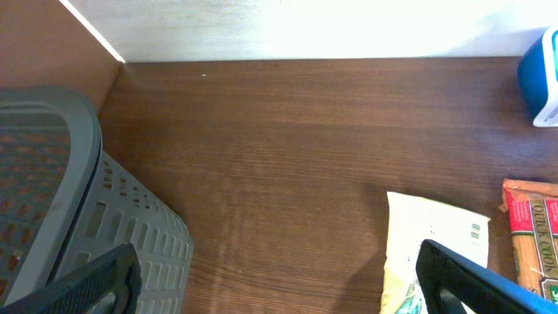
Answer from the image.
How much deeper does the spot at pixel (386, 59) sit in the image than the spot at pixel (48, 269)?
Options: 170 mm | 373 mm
373 mm
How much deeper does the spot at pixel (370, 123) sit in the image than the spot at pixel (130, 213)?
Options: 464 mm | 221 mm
221 mm
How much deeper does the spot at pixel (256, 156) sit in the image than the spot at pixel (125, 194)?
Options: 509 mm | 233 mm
233 mm
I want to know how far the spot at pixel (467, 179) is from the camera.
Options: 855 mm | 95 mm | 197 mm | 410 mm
410 mm
